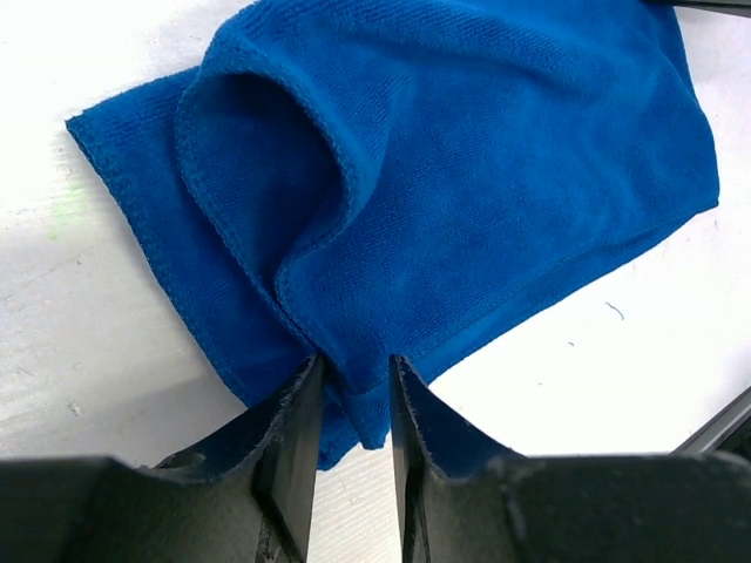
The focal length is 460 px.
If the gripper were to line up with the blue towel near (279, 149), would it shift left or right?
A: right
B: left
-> B
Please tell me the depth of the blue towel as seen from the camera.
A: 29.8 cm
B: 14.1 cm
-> B
